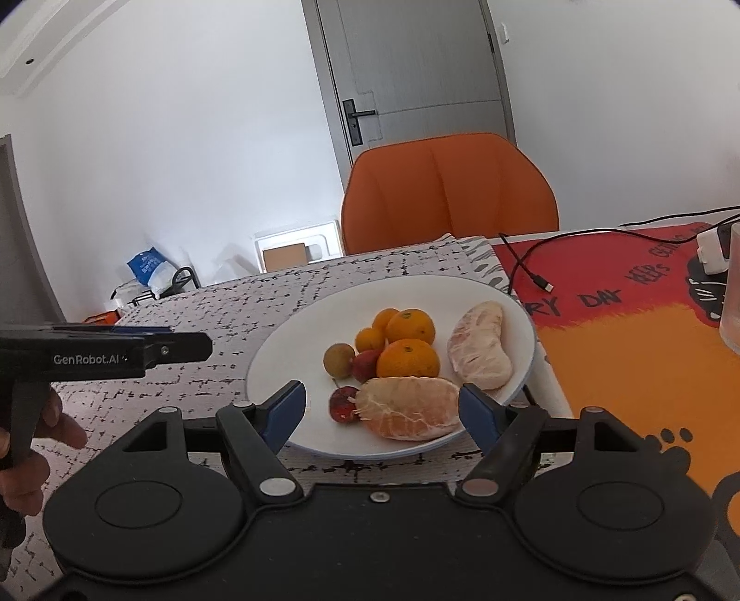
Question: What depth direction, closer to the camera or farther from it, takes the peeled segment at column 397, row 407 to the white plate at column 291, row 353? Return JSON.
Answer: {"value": "farther"}

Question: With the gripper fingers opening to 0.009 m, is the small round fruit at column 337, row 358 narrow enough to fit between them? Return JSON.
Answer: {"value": false}

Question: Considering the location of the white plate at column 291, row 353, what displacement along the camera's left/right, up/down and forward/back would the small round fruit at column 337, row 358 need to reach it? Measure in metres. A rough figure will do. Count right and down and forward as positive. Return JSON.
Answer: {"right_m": -0.04, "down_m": 0.00, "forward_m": 0.02}

